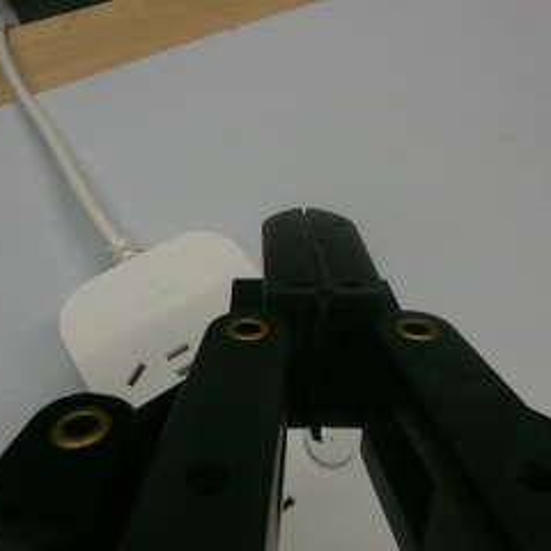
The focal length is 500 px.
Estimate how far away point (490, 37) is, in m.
0.324
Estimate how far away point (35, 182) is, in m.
0.231
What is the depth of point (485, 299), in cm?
21.1
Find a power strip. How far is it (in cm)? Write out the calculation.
Location: (138, 315)
Endpoints: (78, 366), (249, 259)
Apparent size = √((249 − 78)² + (366 − 259)²) = 202 px
Actual size ≈ 6.6 cm
Depth = focal length × actual size ÷ apparent size = 500 × 6.6 ÷ 202 = 16.3 cm
